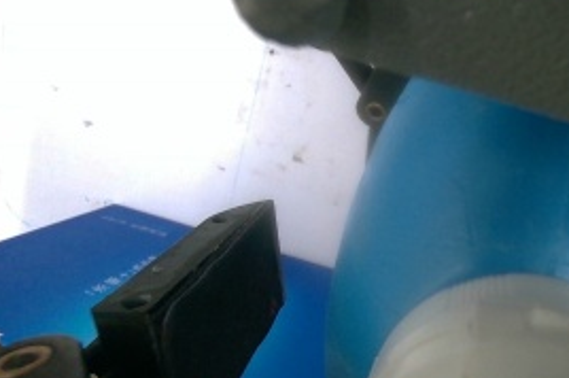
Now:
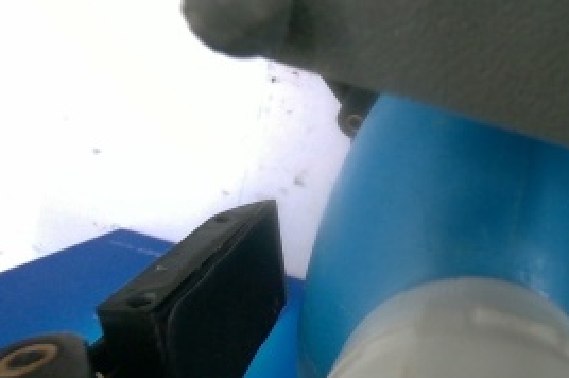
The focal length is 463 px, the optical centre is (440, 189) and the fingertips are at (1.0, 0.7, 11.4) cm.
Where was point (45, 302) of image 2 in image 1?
[33, 278]
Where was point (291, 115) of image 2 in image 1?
[291, 89]
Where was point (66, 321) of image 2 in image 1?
[56, 298]
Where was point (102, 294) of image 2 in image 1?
[96, 273]
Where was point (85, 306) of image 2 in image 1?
[79, 287]
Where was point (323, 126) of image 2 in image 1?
[325, 101]
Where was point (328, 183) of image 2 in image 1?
[328, 162]
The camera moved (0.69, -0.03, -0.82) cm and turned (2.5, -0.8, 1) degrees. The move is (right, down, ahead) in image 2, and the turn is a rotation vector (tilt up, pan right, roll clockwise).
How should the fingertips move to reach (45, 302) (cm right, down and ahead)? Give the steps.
Match in image 1: (33, 278)
Lens distortion: small
Without the rotation = (33, 278) rotated by (-2.5, 0.8, -1) degrees = (42, 305)
Parallax in x = 42 - 45 = -3 px, too small to triangulate
Estimated depth ≈ 25.1 cm
Right of the camera ≈ -21.7 cm
Down from the camera ≈ 6.2 cm
Offset = (right, down, depth) - fingertips = (-21.7, 6.2, 25.1) - (1.0, 0.7, 11.4) = (-22.7, 5.5, 13.7) cm
Between the fingers? no
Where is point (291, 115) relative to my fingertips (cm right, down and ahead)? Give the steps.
Match in image 1: (291, 89)
Lens distortion: small
Without the rotation = (291, 89) rotated by (-2.5, 0.8, -1) degrees = (298, 113)
Parallax in x = 298 - 291 = 7 px, too small to triangulate
Estimated depth ≈ 33.8 cm
Right of the camera = (x - centre x) × depth / focal length = (291 - 440) × 33.8 / 463 = -10.9 cm
Down from the camera = (y - centre y) × depth / focal length = (115 - 189) × 33.8 / 463 = -5.4 cm
Offset = (right, down, depth) - fingertips = (-10.9, -5.4, 33.8) - (1.0, 0.7, 11.4) = (-11.9, -6.1, 22.4) cm
Between the fingers? no
